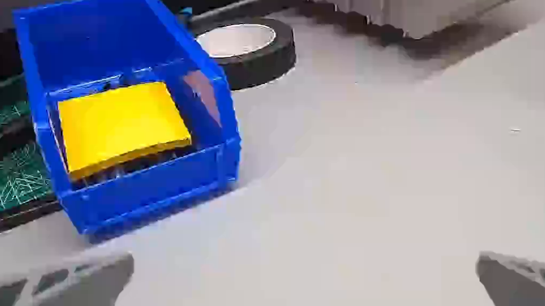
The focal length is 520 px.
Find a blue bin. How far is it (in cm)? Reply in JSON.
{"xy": [81, 46], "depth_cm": 40.4}
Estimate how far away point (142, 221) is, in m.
0.302
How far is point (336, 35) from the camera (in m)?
0.527
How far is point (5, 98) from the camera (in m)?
0.475
